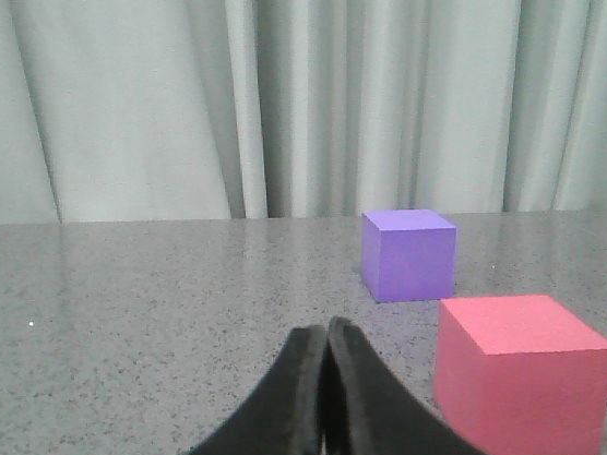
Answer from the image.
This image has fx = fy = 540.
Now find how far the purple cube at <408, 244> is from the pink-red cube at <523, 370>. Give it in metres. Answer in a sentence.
Taking depth into account, the pink-red cube at <523, 370> and the purple cube at <408, 244> are 0.185 m apart.
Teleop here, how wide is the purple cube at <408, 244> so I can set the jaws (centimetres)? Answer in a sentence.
Side to side, the width of the purple cube at <408, 244> is about 7.7 cm.
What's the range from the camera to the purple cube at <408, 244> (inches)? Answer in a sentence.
The estimated depth of the purple cube at <408, 244> from the camera is 16.2 in.
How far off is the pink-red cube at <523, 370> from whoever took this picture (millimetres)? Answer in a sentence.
The pink-red cube at <523, 370> appears at a camera distance of 235 mm.
